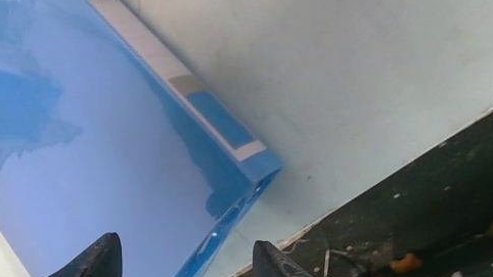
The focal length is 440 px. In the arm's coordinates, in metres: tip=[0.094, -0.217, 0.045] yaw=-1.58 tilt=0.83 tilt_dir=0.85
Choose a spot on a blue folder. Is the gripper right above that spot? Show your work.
Blue folder: at (90, 137)
Where the gripper would land: (222, 229)
Gap right in the picture: about -0.073 m
Gap up in the picture: about 0.024 m
Picture right, in the arm's axes = (cos(yaw), sin(yaw)) = (cos(-1.58), sin(-1.58)) = (-0.009, -1.000)
Picture up, in the arm's axes = (-sin(yaw), cos(yaw)) = (1.000, -0.009)
Move = gap right * picture right + gap up * picture up = -0.073 * (-0.009, -1.000) + 0.024 * (1.000, -0.009) = (0.025, 0.073) m
Goal = tip + move = (0.094, -0.217) + (0.025, 0.073) = (0.119, -0.144) m
Length of the move = sqrt(0.025^2 + 0.073^2) = 0.077 m
Lined up (within 0.02 m)? 0.077 >= 0.02, so no
